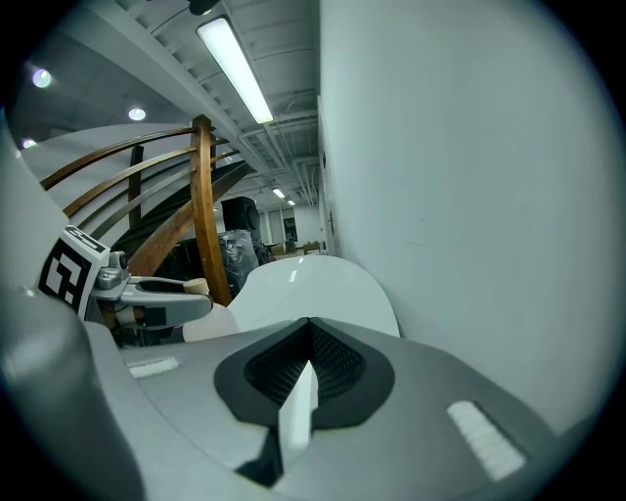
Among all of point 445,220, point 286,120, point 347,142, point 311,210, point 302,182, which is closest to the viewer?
point 445,220

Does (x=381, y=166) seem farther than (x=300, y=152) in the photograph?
No

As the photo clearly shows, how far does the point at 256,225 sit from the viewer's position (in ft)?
8.748

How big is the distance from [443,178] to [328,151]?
4.088ft

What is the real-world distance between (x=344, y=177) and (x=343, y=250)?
1.842ft

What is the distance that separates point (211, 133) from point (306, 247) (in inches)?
139.40

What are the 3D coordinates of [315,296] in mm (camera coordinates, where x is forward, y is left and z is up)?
(462, -7, -152)

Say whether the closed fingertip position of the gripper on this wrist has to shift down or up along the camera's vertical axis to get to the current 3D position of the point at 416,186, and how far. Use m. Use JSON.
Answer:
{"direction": "up", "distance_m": 0.165}

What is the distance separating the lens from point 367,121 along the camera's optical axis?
1.132 feet

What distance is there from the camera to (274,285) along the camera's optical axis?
1.995 feet

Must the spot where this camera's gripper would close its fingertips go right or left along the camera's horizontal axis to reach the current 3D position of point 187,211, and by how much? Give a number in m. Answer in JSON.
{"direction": "left", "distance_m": 1.074}

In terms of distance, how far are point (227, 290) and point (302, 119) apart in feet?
6.676

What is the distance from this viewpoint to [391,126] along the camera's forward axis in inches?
9.64

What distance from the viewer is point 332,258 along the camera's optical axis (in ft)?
2.932

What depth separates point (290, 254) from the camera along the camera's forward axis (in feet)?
14.342

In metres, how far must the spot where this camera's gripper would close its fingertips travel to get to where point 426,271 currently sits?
0.242

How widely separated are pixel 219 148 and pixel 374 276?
2.918 m

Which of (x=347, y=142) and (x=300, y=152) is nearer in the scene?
(x=347, y=142)

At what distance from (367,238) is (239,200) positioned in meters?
2.350

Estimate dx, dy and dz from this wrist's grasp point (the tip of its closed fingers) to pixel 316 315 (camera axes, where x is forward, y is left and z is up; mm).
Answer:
(258, -15, -117)

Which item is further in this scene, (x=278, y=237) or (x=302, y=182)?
(x=278, y=237)

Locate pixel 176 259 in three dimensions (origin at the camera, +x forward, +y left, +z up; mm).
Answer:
(1261, 1445, -113)

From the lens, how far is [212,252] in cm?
118.1

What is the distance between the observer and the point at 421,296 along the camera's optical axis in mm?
248

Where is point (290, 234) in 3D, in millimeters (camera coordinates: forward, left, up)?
(4137, 646, 412)

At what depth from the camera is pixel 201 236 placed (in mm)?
1136

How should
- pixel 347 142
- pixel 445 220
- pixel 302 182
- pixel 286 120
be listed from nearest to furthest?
pixel 445 220 → pixel 347 142 → pixel 286 120 → pixel 302 182
